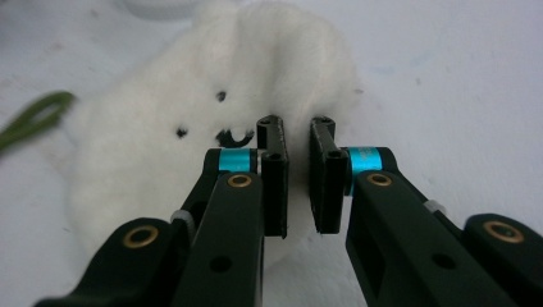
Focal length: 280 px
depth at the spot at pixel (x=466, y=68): 15 centimetres
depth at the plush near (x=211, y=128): 16 centimetres
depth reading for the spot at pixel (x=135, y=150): 16 centimetres
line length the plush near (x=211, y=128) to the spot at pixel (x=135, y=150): 5 centimetres
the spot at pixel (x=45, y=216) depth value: 15 centimetres
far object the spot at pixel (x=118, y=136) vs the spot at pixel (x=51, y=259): the spot at pixel (x=118, y=136)
